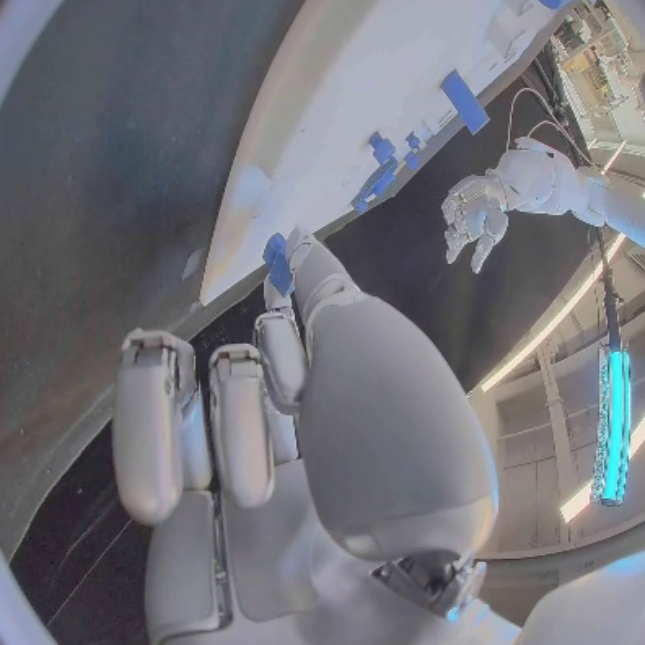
I'd like to know the distance between the spot at column 512, row 388 and the spot at column 502, row 517.
1) 1320mm
2) 2019mm
Answer: 1
What depth would a depth sensor at the camera report for the spot at column 230, row 271?
1) 163mm
2) 318mm
3) 84mm
4) 618mm
Answer: 1
how far past the spot at column 502, row 517 is the spot at column 512, row 388, depth-wise
1) 550mm
2) 310mm
Answer: 1
How distant is the spot at column 197, row 184 from the spot at column 432, row 271?
1) 1177mm
2) 1713mm
Answer: 1
Tell me the distance from the camera to the spot at column 210, row 178.
1) 75mm
2) 47mm
Answer: 1
How much distance separates the camera from the spot at column 227, row 168?
1) 45mm
2) 78mm
Answer: 2
What's the depth to the spot at column 432, row 271?
1) 4770mm
2) 1743mm
3) 2883mm
4) 1054mm
Answer: 4
Please determine how far apart the spot at column 227, row 168 and the spot at column 230, row 271 are.
1) 49mm
2) 94mm
Answer: 2
